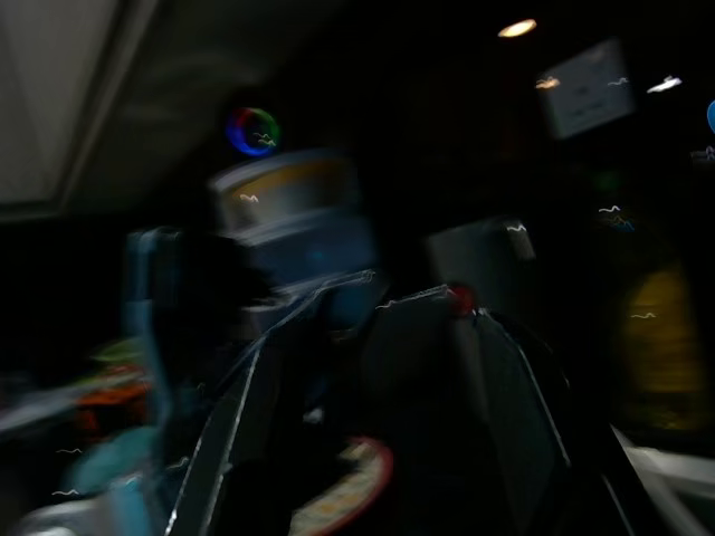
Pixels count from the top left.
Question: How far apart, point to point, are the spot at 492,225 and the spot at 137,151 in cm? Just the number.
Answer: 77.6

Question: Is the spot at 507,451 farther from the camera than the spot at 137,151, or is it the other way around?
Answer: spot at 137,151

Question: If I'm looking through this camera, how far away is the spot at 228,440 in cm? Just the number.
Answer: 6.9

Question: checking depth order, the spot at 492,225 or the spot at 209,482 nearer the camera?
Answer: spot at 209,482

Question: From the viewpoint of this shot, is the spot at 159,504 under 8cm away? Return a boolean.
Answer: False

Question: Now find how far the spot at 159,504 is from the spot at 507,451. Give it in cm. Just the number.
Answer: 14.5

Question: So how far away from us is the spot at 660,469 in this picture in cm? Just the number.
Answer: 39.5

